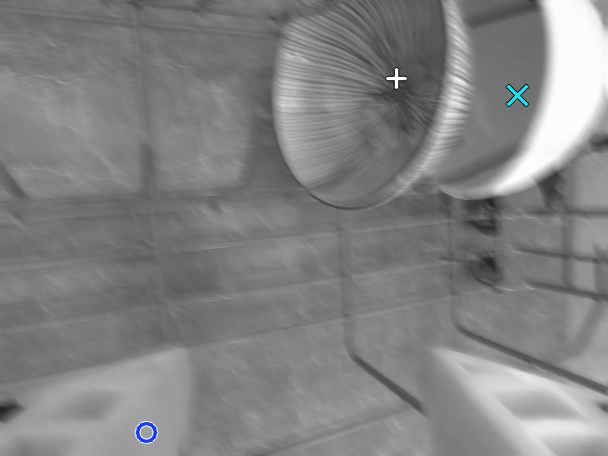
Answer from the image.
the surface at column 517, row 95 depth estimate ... 8.1in
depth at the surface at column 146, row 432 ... 2.7in
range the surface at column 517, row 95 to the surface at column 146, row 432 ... 9.1in
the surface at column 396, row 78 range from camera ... 7.6in
